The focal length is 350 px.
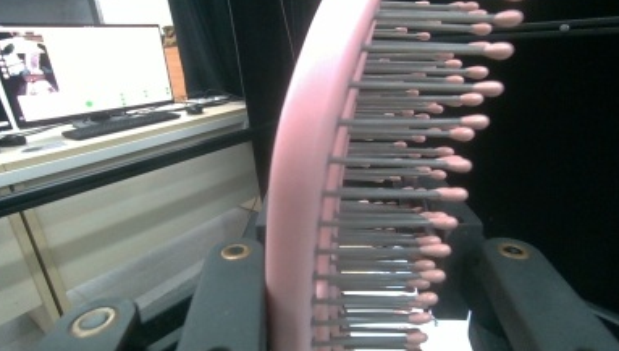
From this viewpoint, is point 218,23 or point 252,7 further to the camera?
point 218,23

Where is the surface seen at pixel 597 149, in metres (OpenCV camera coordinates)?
(0.599, -0.054, 0.706)

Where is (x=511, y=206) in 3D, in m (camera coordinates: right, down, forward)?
(0.475, 0.072, 0.807)

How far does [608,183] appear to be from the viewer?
71.0 centimetres

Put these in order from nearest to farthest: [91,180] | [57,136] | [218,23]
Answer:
[91,180] → [57,136] → [218,23]

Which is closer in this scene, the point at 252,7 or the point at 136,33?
the point at 252,7

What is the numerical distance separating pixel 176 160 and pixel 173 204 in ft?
1.735

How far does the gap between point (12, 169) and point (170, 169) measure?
518 millimetres

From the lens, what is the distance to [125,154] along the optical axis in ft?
4.159

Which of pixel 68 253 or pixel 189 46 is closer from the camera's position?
pixel 68 253

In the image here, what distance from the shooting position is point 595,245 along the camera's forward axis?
29.34 inches

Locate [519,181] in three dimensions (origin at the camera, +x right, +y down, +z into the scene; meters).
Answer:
(0.482, 0.015, 0.786)

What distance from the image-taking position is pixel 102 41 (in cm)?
143.7

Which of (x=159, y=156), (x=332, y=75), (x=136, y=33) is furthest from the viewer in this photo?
(x=136, y=33)

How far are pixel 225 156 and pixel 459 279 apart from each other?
1656 millimetres

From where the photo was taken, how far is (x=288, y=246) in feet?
0.205

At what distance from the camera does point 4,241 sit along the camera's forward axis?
108.5cm

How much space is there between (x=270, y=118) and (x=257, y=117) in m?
0.059

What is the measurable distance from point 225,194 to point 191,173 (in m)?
0.228

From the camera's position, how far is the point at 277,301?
6.5 centimetres

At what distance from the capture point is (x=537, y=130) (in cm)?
74.3

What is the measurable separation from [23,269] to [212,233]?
775 mm

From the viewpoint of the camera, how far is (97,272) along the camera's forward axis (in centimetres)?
132.9
